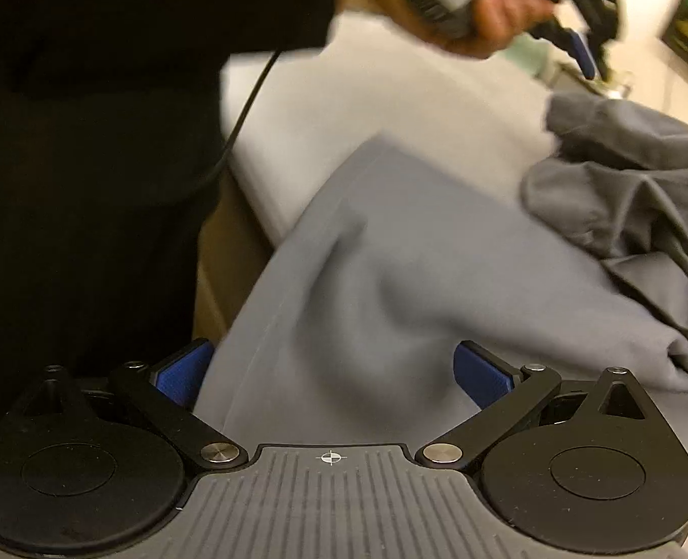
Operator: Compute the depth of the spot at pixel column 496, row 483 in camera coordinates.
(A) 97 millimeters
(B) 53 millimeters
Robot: (B)
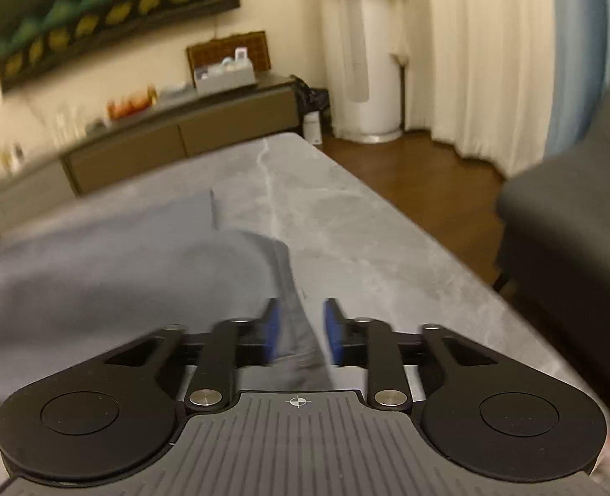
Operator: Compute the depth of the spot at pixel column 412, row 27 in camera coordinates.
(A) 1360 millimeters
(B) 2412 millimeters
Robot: (A)
